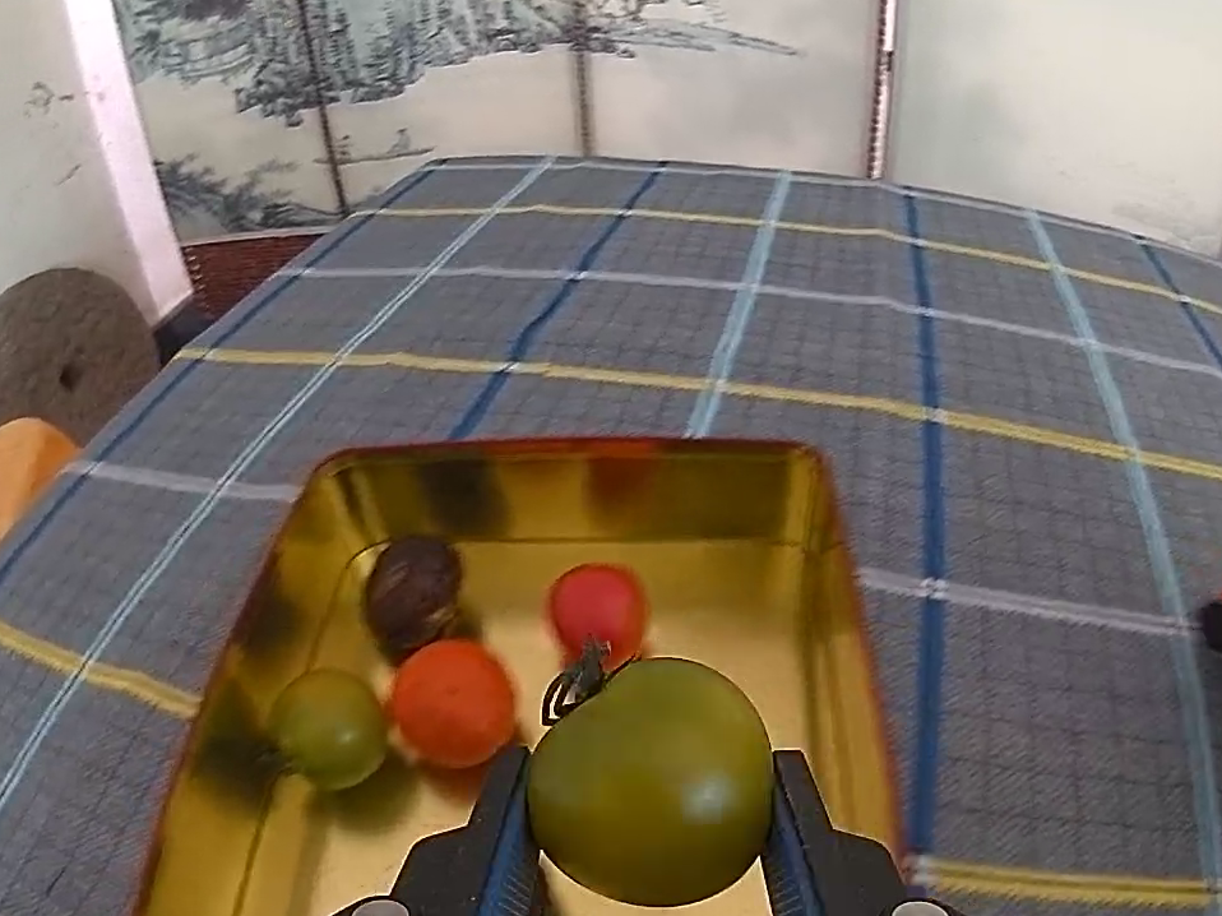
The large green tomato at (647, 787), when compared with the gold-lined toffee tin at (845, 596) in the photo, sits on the left.
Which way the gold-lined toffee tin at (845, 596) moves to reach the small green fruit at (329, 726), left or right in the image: left.
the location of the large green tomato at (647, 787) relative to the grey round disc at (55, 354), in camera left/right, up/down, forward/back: 115.5 cm right, 44.2 cm down and 108.3 cm back
